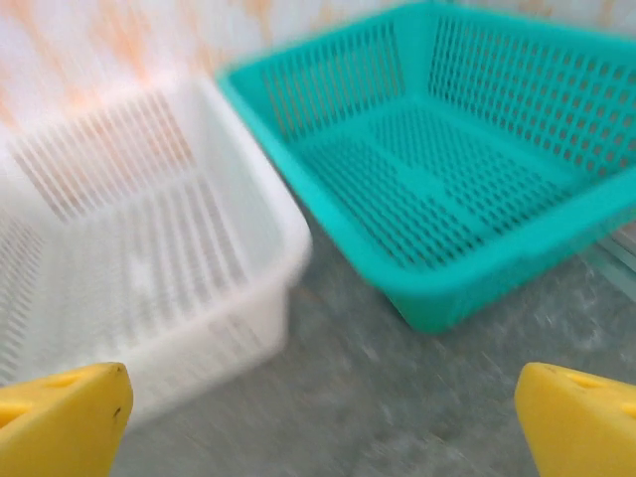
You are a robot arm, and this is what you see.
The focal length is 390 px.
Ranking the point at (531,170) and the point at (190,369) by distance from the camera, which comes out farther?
The point at (531,170).

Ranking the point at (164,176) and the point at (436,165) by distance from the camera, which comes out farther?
The point at (164,176).

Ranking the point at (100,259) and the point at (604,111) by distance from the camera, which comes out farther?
The point at (100,259).

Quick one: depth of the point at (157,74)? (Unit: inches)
16.5 in.

